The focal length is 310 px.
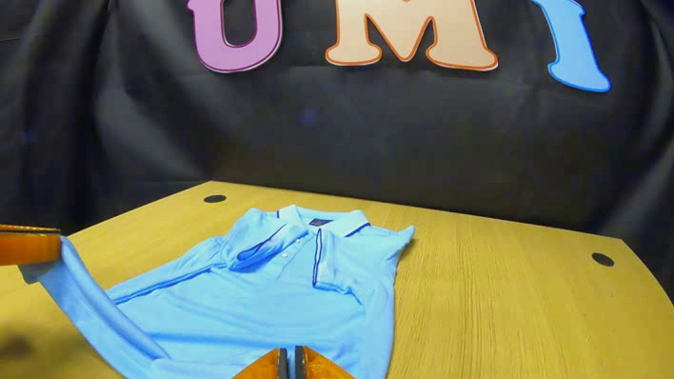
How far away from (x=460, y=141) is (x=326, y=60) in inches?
13.84

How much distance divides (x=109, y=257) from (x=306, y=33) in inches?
26.03

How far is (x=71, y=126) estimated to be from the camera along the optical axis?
654 mm

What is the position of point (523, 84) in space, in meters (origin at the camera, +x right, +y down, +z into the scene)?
(0.409, -0.266, 0.531)

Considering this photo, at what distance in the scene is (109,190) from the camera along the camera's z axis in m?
0.82

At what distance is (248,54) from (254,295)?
0.62m

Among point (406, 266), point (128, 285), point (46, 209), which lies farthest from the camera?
point (46, 209)

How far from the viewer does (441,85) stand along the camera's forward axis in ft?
1.93

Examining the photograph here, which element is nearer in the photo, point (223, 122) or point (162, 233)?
point (162, 233)

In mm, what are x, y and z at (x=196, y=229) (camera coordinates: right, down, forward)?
(-259, 82, 516)

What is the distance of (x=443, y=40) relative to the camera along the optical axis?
556 mm

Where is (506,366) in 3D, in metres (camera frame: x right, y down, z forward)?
(0.180, 0.187, 0.219)

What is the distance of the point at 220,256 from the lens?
1.349 ft

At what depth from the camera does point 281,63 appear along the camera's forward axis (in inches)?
25.79

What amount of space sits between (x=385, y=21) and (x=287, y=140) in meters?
0.40

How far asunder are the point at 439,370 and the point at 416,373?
2.3 cm

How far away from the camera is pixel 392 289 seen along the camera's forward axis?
13.65 inches

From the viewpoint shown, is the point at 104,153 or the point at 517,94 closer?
the point at 517,94

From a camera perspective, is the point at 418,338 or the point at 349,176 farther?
the point at 349,176

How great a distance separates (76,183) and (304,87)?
769mm

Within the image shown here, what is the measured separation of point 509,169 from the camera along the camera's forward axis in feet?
1.97

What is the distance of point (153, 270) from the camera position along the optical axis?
13.96 inches

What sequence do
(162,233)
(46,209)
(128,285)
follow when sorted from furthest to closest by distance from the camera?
(46,209), (162,233), (128,285)
